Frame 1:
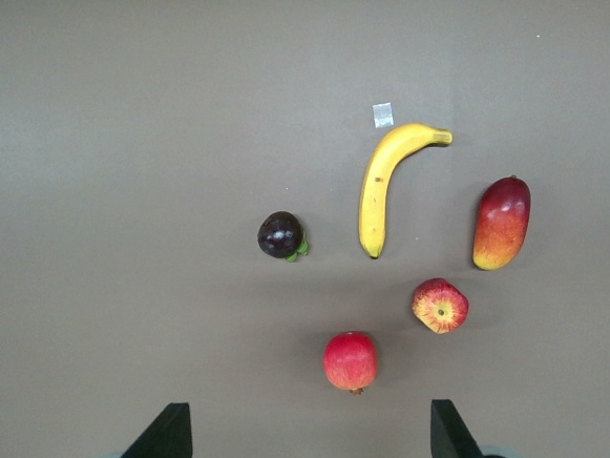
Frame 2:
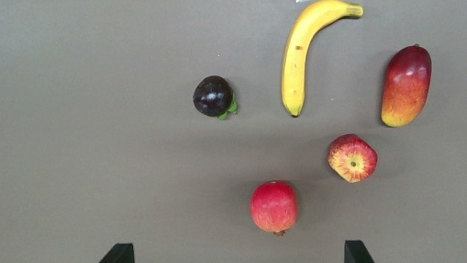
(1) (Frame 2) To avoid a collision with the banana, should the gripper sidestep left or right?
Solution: left
